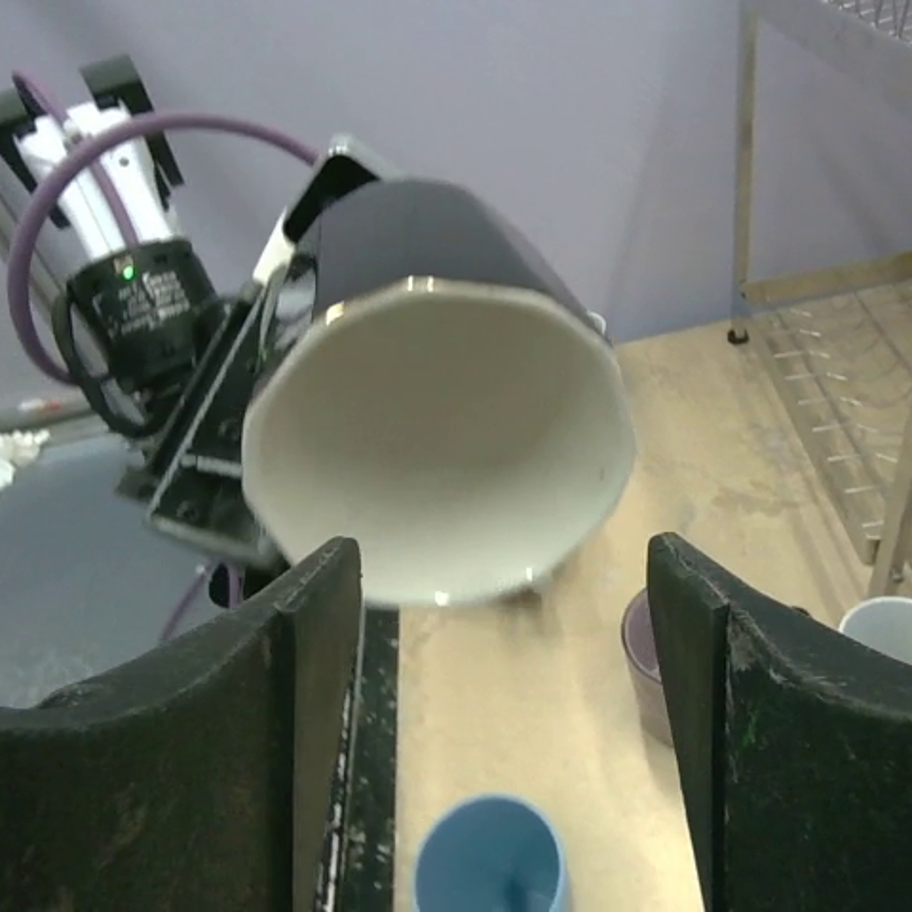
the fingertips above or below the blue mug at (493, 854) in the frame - above
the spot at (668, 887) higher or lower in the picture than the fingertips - lower
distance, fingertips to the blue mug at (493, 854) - 335 millimeters
